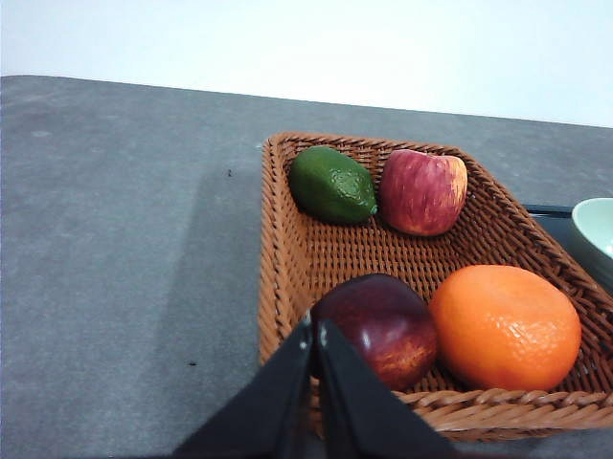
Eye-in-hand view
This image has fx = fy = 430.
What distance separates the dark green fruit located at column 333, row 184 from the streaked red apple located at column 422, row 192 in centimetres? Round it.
7 cm
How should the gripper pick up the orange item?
Grip its sides gently, from above.
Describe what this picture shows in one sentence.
A brown woven basket holding four fruit- or vegetable-like items, coloured green, red, dark purple and orange, sits on a grey surface.
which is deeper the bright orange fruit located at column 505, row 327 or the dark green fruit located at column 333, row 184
the dark green fruit
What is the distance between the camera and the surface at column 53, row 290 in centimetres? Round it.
29 cm
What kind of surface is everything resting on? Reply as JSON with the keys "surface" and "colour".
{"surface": "flat tabletop-like surface", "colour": "grey"}
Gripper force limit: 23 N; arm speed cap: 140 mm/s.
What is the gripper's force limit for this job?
The gripper's force limit is 23 N.
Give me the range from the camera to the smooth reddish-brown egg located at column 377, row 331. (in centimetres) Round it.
20 cm
